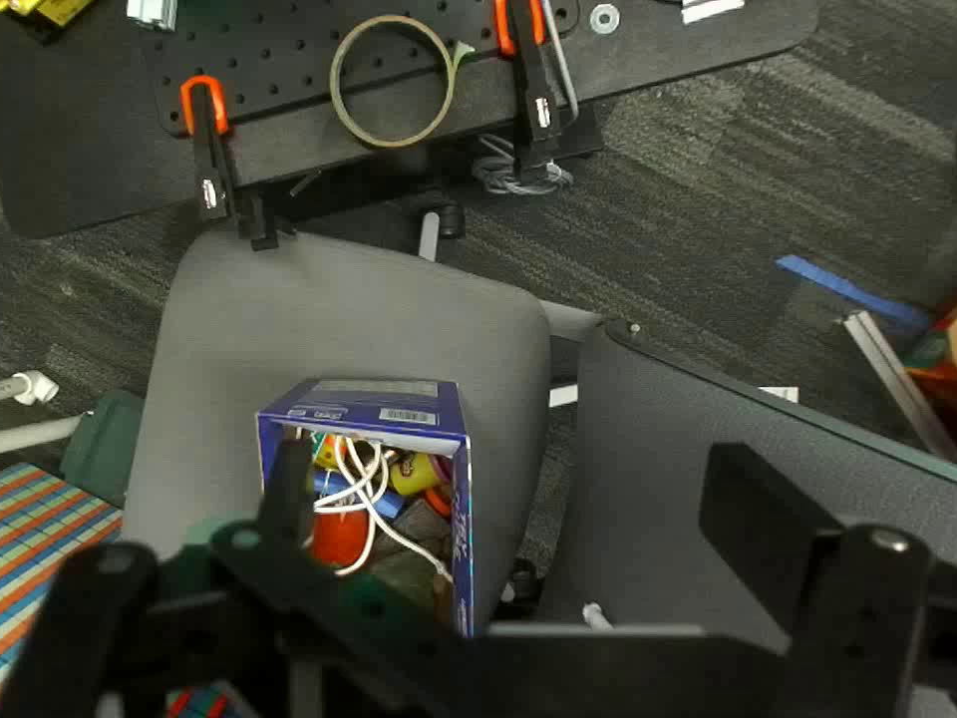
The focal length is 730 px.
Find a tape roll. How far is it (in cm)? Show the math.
Location: (336, 66)
Edge pixels: (334, 57), (450, 106)
Span in pixels = √((450 - 334)² + (106 - 57)²) = 126 px
Physical span ≈ 8.7 cm
Depth = focal length · physical span / span in pixels = 730 · 8.7 / 126 = 50.4 cm
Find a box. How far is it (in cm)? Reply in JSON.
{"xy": [403, 412], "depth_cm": 62.5}
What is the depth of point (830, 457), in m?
0.354
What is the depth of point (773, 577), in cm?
13.2
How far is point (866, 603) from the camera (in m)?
0.093
